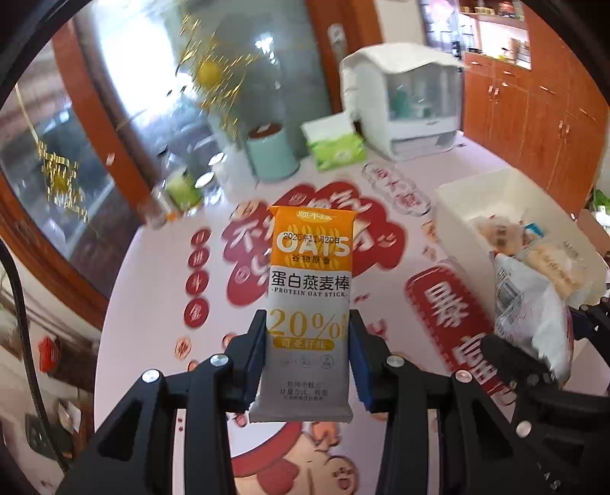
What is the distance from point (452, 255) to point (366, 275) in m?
0.144

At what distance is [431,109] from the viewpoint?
16.59 inches

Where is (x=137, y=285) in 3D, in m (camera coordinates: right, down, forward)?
(-0.396, 0.066, 0.453)

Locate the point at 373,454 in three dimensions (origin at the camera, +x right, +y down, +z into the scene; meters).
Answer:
(0.077, 0.218, 0.183)

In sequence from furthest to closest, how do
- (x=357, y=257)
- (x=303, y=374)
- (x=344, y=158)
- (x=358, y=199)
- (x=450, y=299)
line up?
1. (x=344, y=158)
2. (x=358, y=199)
3. (x=357, y=257)
4. (x=450, y=299)
5. (x=303, y=374)

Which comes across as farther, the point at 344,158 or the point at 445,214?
the point at 344,158

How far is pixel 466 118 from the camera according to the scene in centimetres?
147.9

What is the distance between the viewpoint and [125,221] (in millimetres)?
1477

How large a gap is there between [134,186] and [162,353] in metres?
0.510

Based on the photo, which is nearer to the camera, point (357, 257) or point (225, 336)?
point (225, 336)

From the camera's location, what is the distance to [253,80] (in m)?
0.469

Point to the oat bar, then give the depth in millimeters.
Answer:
(310, 297), 109 millimeters

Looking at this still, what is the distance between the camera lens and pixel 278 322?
0.104 meters

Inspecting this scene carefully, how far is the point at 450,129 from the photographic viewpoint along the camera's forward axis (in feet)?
1.475

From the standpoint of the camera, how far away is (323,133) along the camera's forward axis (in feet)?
1.742

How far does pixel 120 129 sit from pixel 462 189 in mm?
818

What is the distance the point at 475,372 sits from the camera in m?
0.206

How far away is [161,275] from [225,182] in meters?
0.286
